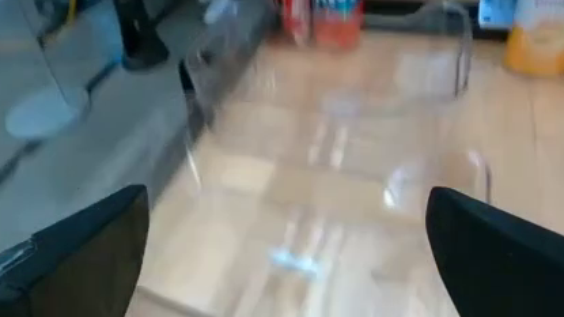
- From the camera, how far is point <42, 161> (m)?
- ~1.74 meters.
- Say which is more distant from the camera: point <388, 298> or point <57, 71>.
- Point <57, 71>.
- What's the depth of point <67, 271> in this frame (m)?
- ~0.07 meters.
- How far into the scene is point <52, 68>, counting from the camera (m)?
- ~2.25 meters.
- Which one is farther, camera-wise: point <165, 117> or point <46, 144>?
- Point <46, 144>.
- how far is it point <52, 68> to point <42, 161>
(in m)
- ~0.76 meters.
